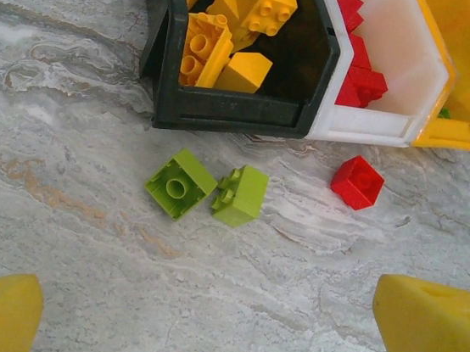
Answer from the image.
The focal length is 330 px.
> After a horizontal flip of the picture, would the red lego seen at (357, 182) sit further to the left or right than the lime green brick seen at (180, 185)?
Left
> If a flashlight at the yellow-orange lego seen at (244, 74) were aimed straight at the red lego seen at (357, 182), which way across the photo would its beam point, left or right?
Right
